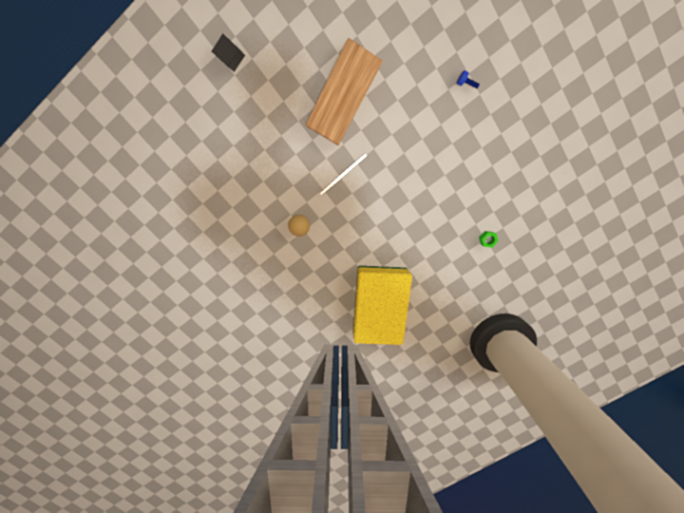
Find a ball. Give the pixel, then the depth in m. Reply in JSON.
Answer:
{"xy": [298, 225], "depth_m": 0.356}

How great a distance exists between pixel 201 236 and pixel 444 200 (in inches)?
12.37

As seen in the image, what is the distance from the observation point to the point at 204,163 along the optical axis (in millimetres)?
358

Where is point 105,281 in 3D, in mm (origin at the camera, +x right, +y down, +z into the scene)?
(-320, 34, 403)

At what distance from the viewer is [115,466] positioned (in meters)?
0.510

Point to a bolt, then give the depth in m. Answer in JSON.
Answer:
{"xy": [466, 80], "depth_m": 0.326}

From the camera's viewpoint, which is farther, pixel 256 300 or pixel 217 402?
pixel 217 402

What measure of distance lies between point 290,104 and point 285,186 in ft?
0.304

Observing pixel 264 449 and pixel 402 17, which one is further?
pixel 264 449

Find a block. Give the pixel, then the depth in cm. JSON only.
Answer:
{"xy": [344, 91], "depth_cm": 31.7}

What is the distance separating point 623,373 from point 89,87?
0.824 metres

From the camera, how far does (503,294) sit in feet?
1.378

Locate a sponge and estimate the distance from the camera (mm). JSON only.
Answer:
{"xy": [381, 304], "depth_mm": 390}

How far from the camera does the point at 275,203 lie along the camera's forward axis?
37.4cm

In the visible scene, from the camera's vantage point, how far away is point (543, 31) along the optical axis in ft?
1.055

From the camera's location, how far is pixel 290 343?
0.439 metres

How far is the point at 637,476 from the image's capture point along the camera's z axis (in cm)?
21.7

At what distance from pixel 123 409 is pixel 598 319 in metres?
0.738

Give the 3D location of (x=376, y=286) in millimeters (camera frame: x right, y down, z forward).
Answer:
(45, 38, 382)

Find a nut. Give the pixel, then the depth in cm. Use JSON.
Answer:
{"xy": [492, 240], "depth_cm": 38.9}

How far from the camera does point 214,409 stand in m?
0.475
